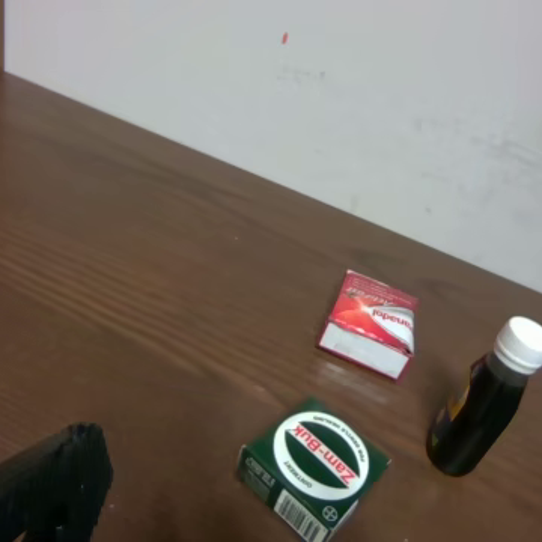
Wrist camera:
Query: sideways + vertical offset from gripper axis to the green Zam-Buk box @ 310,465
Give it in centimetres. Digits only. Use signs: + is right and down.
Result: (-1.0, +13.3)
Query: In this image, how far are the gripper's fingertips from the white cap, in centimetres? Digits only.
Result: 21.3
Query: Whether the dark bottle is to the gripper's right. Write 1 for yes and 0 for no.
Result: 1
